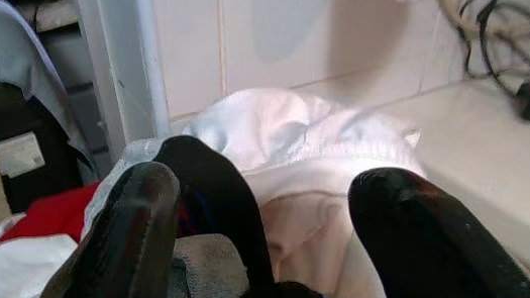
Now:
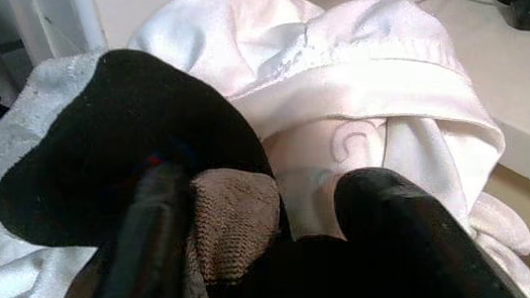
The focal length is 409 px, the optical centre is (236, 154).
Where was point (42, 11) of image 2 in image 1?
[117, 76]
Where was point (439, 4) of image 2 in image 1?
[454, 94]
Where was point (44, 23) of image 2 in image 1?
[117, 85]
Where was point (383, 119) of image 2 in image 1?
hidden
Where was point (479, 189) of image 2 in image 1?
hidden
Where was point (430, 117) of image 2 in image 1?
hidden
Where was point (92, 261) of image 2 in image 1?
on the gripper
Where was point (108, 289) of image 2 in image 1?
on the gripper
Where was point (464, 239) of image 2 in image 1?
on the gripper
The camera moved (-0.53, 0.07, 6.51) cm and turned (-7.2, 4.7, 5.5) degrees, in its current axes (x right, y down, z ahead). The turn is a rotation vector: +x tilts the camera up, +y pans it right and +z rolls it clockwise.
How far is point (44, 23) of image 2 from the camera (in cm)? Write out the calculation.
Same point in image 1: (117, 85)
Lens distortion: small
Corrected for the turn = (117, 85) rotated by (7.2, -4.7, -5.5) degrees = (67, 42)
Disparity in x = 67 - 44 = 23 px
Pixels from centre = 67 - 236 = -169 px
Depth = (focal length * move right - pixels from centre * move ahead) / disparity = (409 * (-0.53) - (-169) * 6.51) / 23 = (-216.77 - (-1100.19)) / 23 = 883.42 / 23 = 38.4 cm
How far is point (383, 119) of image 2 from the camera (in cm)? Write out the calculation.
Same point in image 1: hidden, so can't triangulate
Estimated depth ~ 13.1 cm
